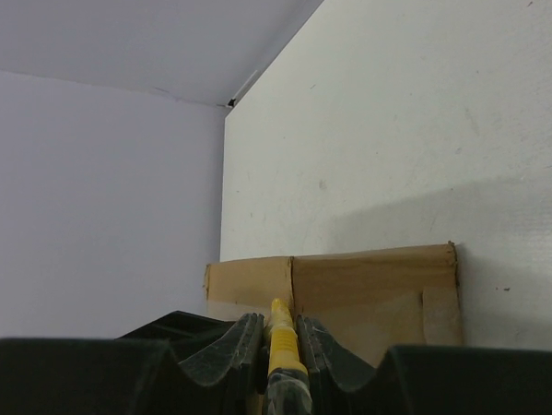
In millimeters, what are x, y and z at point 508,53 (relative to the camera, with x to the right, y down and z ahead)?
(149, -99, 228)

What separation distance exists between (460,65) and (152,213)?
2.484ft

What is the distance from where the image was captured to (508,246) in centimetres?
22.2

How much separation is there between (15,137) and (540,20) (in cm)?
90.7

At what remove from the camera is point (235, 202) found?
2.521 ft

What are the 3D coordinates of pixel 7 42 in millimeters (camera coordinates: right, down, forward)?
(-510, -313, 687)

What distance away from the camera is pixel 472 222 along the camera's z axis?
0.247 metres

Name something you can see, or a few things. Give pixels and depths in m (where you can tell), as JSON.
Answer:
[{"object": "box", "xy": [357, 289], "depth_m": 0.218}, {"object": "yellow utility knife", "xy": [282, 339]}]

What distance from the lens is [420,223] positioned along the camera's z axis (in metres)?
0.291

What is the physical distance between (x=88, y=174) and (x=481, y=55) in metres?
0.809

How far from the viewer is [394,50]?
32.9cm

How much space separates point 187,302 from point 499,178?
0.793 metres

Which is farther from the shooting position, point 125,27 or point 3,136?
point 3,136

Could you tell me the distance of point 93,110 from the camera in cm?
83.2

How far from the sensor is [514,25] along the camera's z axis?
22.5cm

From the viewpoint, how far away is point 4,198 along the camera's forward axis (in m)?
0.758

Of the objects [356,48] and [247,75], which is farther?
[247,75]

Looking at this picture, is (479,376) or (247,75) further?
(247,75)
